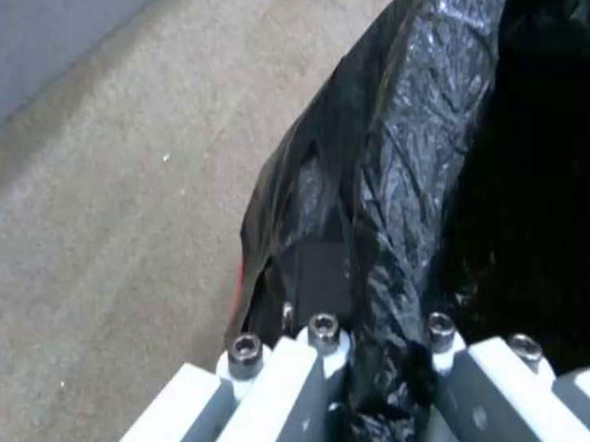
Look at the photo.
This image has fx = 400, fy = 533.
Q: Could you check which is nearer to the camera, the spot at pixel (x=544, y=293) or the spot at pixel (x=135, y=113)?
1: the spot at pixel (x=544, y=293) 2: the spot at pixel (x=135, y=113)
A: 1
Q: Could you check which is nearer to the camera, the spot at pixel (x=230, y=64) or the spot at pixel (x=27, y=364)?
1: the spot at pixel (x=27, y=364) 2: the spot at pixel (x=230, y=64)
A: 1
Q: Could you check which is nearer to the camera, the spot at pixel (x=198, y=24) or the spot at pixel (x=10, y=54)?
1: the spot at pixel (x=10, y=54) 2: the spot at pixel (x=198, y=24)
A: 1
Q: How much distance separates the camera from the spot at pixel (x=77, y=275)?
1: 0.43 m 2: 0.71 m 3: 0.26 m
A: 1
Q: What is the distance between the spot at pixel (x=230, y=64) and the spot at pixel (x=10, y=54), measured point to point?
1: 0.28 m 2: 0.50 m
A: 1
